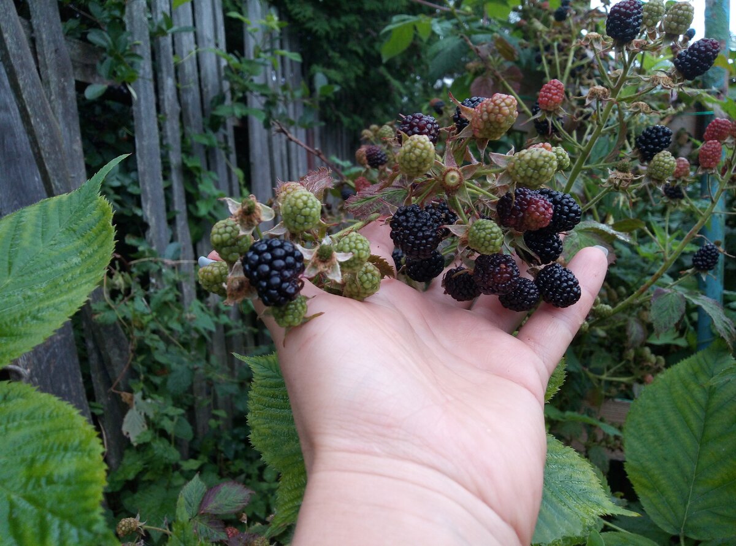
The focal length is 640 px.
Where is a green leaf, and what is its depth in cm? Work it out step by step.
Pixel: (276, 437)
Edge pixels: (261, 356), (292, 524)
Size in pixels = √((292 - 261)² + (524 - 356)²) = 171 px
True size ≈ 6.7 cm
Distance = focal length · true size / size in pixels = 640 · 6.7 / 171 = 25.1 cm
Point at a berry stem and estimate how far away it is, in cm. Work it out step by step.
Pixel: (598, 128)
Edge pixels: (566, 192), (629, 59)
Size in pixels = √((629 - 566)² + (192 - 59)²) = 147 px
True size ≈ 6.2 cm
Distance = focal length · true size / size in pixels = 640 · 6.2 / 147 = 27.0 cm
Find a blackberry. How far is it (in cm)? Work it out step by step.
Pixel: (275, 271)
Edge pixels: (264, 239), (286, 303)
Size in pixels = √((286 - 264)² + (303 - 239)²) = 68 px
True size ≈ 2.1 cm
Distance = focal length · true size / size in pixels = 640 · 2.1 / 68 = 19.8 cm
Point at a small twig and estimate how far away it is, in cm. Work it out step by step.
Pixel: (308, 148)
Edge pixels: (272, 121), (346, 177)
Size in pixels = √((346 - 272)² + (177 - 121)²) = 93 px
True size ≈ 5.8 cm
Distance = focal length · true size / size in pixels = 640 · 5.8 / 93 = 39.9 cm
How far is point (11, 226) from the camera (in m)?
0.215
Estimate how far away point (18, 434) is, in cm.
17.8
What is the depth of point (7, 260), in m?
0.207
